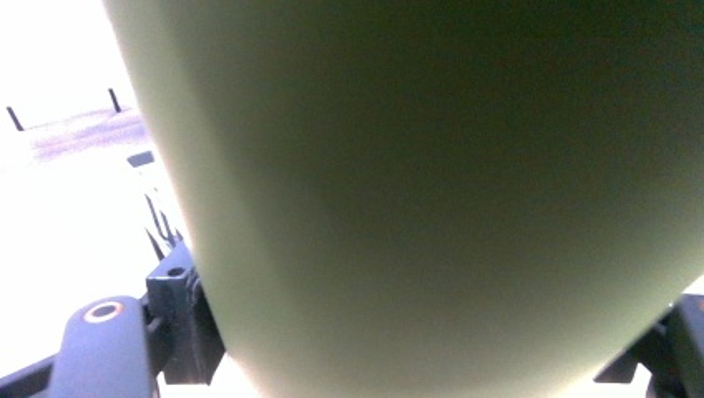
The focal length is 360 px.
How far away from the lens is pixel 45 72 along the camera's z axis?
1326mm

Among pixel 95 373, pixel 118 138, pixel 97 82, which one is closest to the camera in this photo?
pixel 95 373

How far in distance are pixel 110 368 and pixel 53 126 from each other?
2.221 meters

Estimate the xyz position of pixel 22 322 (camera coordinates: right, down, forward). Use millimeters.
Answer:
(-224, 84, 243)

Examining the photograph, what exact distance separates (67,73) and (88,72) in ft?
0.230

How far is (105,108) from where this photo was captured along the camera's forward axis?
194.4 cm

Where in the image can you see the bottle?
(432, 189)

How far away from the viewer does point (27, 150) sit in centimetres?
155.6

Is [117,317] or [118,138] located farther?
[118,138]

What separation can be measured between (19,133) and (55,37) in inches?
26.98

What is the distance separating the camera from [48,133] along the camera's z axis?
5.522ft

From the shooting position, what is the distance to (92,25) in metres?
1.295

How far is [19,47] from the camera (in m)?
1.230

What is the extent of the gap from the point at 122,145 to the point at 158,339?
190.2 cm

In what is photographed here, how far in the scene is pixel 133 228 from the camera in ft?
1.063

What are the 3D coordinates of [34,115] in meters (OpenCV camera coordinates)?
(-1.514, -0.401, 1.702)

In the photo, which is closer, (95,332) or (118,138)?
(95,332)

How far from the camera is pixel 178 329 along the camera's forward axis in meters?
0.073
